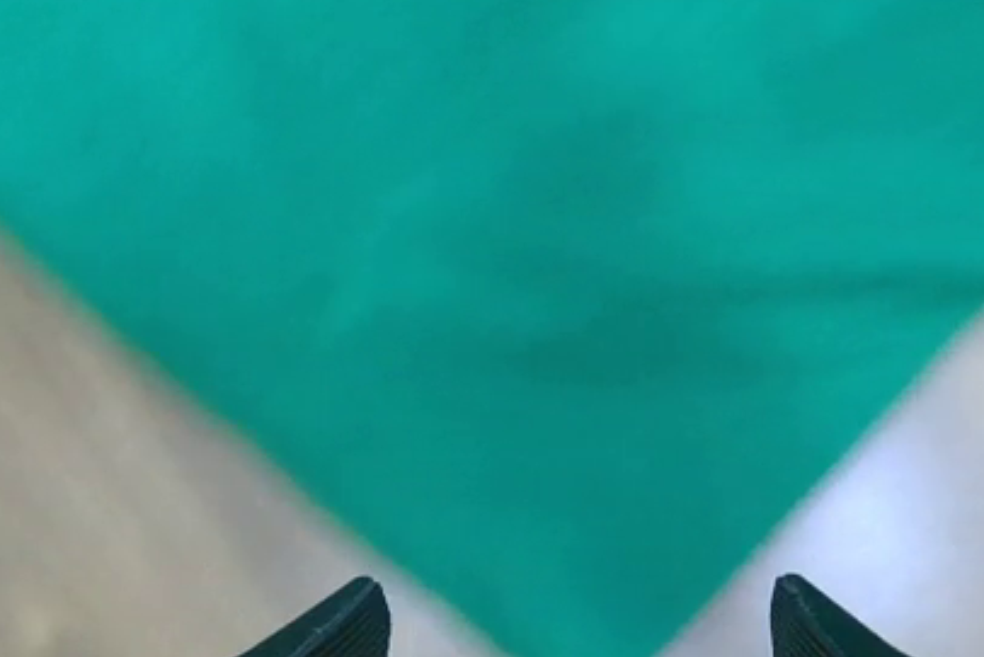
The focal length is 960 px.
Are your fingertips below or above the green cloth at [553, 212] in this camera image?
below
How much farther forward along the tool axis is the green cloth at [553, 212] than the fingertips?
4.0in
